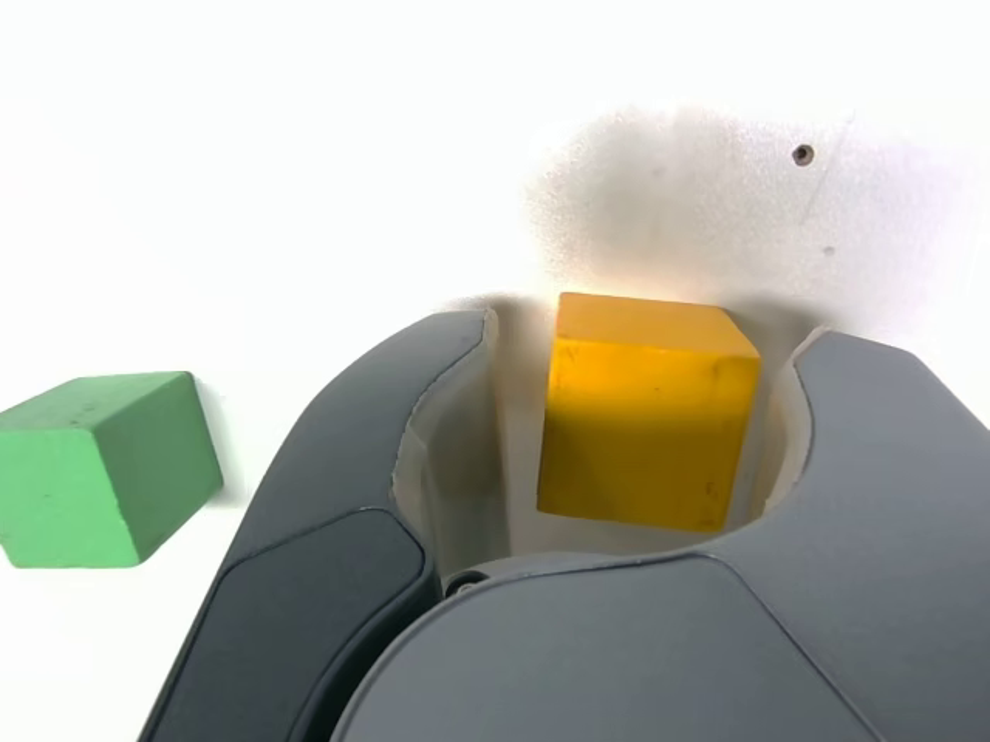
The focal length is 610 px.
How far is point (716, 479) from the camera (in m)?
0.123
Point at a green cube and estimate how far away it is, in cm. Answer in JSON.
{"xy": [105, 469], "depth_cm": 14.5}
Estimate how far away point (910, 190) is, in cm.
13.4
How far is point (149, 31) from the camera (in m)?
0.145
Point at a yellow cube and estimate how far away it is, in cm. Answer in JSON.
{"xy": [647, 408], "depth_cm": 12.0}
